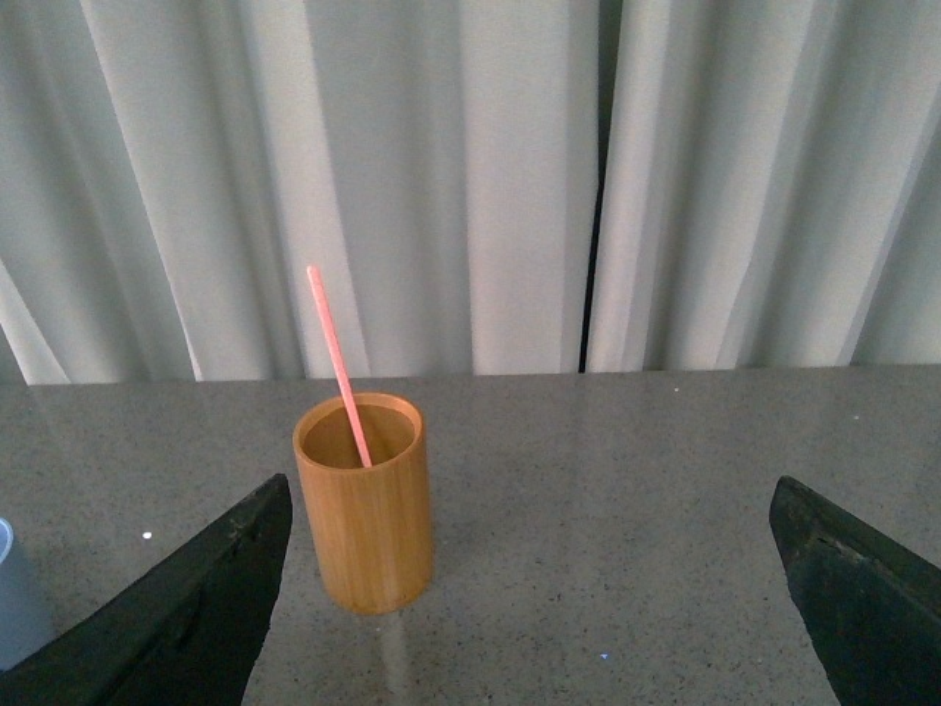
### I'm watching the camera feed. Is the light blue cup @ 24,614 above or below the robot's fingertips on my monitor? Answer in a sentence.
In the frame, the light blue cup @ 24,614 is below the robot's fingertips.

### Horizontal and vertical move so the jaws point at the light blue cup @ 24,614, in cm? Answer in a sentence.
I'd say 26.9 cm left and 22.7 cm down.

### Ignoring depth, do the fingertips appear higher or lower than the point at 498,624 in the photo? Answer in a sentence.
The fingertips are higher in the photo.

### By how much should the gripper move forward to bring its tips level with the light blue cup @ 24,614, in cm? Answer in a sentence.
It's 14.1 cm.

